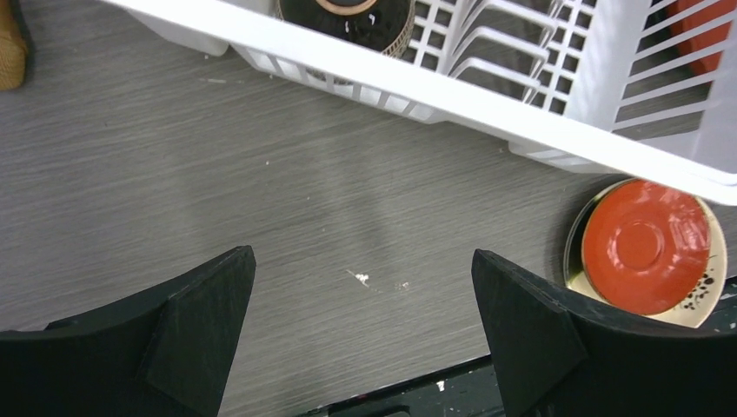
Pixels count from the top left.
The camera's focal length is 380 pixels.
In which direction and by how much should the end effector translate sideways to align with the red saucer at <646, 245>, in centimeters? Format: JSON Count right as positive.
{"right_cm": 24.9}
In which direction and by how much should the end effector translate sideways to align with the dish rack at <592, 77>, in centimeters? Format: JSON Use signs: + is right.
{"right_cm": 20.1}
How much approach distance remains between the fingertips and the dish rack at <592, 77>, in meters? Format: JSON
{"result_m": 0.218}
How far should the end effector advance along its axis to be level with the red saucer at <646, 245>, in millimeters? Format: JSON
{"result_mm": 105}
